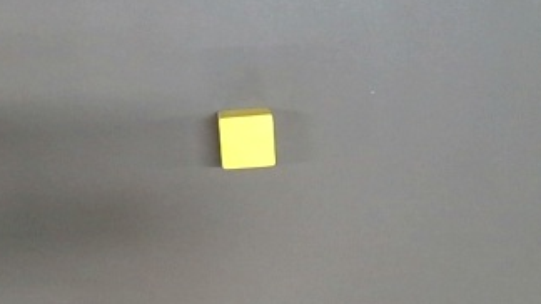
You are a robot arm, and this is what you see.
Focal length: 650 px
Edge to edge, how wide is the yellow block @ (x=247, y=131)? 0.049 meters
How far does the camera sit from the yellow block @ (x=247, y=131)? 0.596 meters
